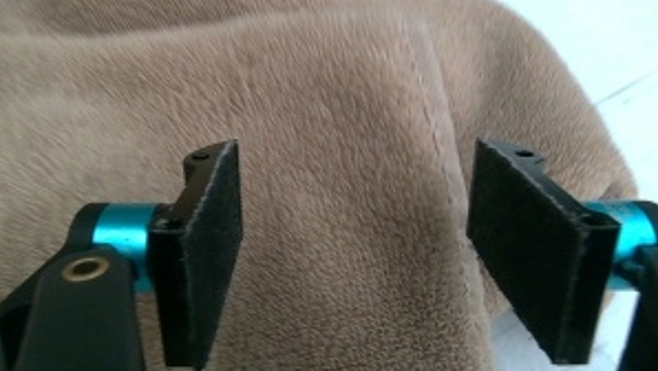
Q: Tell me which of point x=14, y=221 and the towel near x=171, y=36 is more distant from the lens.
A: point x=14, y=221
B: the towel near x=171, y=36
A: B
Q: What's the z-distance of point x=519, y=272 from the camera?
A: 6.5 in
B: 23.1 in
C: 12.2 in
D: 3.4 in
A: D
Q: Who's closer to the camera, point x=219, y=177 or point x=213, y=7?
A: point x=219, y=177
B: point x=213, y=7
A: A
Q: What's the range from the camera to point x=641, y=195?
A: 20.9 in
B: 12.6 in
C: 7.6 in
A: C
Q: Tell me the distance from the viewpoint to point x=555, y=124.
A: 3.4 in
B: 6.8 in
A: B
